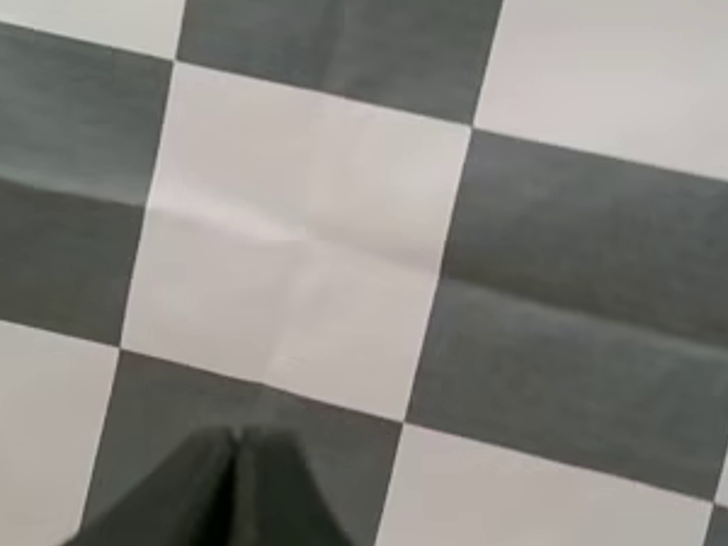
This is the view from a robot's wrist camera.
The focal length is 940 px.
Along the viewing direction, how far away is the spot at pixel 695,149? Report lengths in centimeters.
44.7 centimeters
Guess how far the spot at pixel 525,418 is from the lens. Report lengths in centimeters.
48.0 centimeters
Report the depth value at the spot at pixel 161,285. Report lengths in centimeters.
49.0 centimeters
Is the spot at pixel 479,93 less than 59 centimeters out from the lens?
yes
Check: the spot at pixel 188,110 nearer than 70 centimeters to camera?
yes
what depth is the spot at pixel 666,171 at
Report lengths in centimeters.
45.0 centimeters
